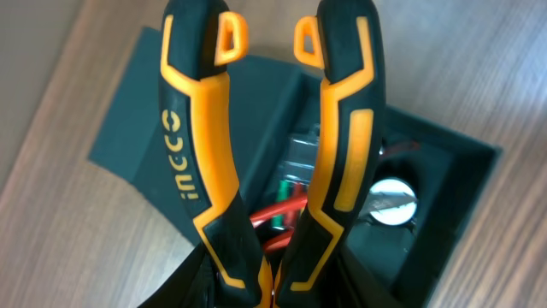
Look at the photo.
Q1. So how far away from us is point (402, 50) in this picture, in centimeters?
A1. 31.5

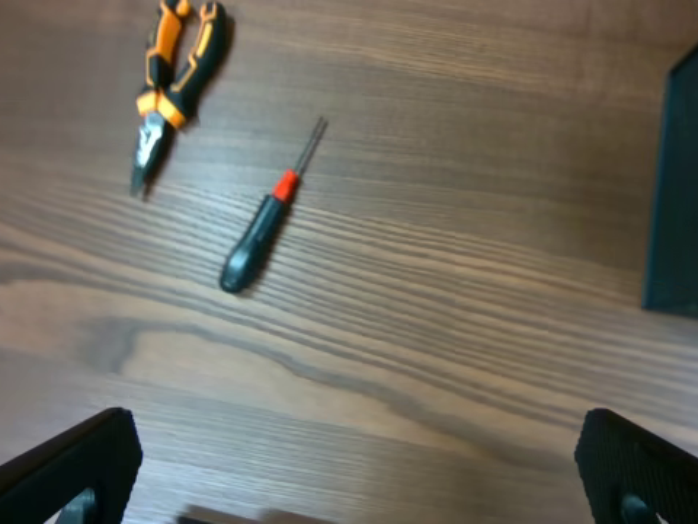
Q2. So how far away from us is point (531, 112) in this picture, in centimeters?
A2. 34.7

